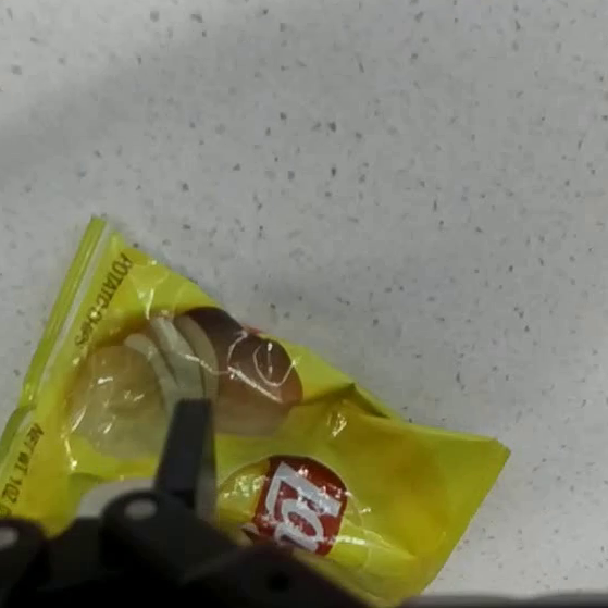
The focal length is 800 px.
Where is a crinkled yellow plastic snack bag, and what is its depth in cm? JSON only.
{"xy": [351, 484], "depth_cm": 27.3}
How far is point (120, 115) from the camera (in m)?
0.237
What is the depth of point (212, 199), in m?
0.252
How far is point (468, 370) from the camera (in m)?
0.291
